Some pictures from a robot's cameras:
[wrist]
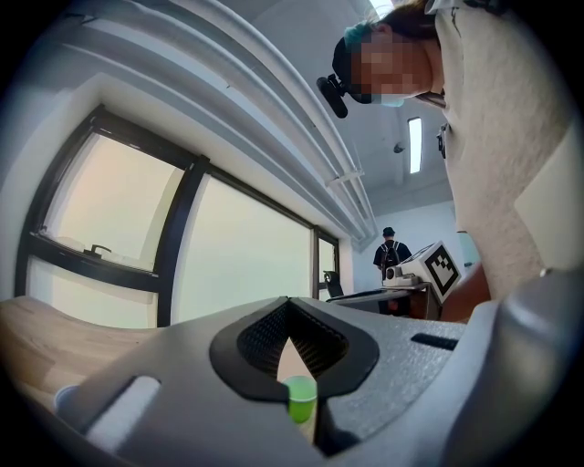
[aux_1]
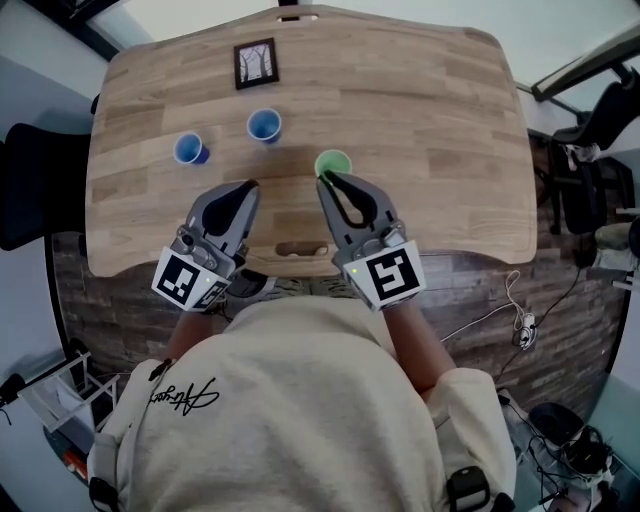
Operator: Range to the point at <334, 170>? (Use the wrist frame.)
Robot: ~1.28m.
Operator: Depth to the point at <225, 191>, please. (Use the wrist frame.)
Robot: ~1.07m.
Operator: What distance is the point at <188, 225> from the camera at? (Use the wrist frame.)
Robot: ~0.80m.
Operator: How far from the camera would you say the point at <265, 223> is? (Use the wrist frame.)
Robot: ~1.37m.
